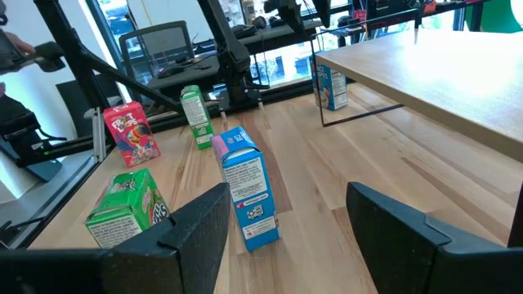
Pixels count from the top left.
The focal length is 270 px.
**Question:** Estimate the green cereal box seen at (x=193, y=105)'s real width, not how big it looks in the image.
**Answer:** 4.2 cm

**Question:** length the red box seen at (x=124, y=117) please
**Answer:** 12.9 cm

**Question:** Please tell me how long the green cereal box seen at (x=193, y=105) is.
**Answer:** 13.6 cm

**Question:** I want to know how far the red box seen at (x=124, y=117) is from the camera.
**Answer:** 54.5 cm

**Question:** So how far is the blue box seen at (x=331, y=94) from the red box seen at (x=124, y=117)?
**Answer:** 44.3 cm

